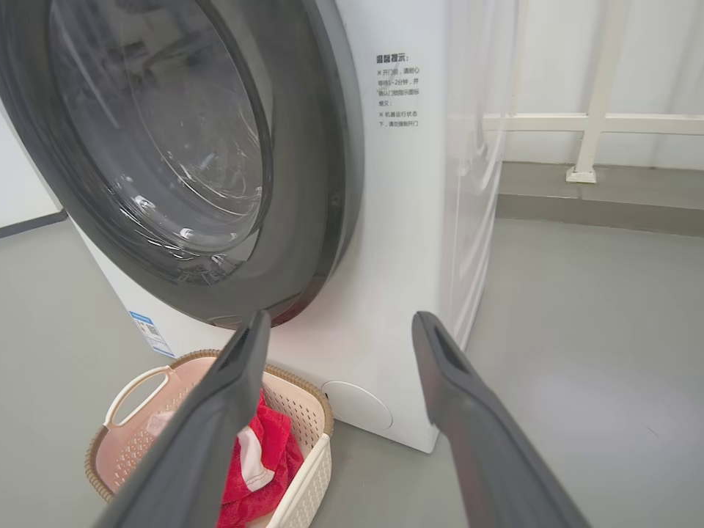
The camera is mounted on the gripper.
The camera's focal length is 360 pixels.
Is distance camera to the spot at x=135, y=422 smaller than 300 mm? Nope
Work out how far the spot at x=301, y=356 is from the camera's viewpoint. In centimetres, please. 50.4 cm
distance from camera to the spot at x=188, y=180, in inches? 18.7 in
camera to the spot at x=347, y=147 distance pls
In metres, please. 0.275 m
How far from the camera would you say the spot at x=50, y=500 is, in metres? 0.515 m
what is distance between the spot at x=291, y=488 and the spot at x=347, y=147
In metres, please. 0.345 m
